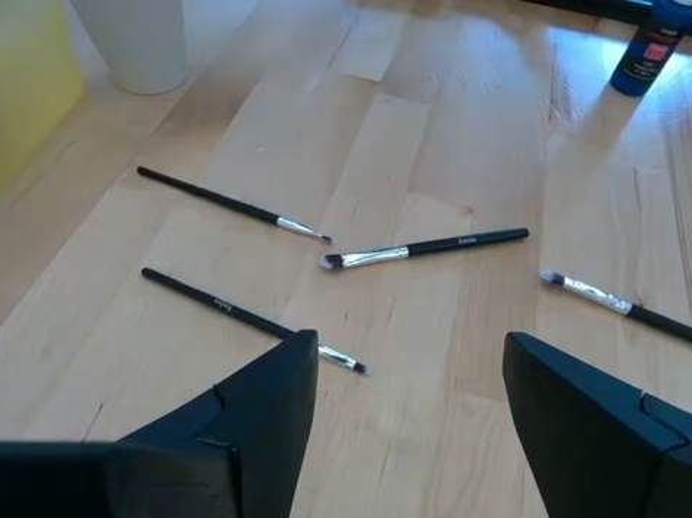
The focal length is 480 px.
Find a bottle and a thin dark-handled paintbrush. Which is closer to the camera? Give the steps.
Bottle: pixel (660, 34), depth ≈ 36.9 cm
Thin dark-handled paintbrush: pixel (249, 210), depth ≈ 30.4 cm
Comparison: 30.4 < 36.9
Answer: thin dark-handled paintbrush
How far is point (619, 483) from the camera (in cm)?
6.5
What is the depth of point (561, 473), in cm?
8.1
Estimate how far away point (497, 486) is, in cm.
22.5
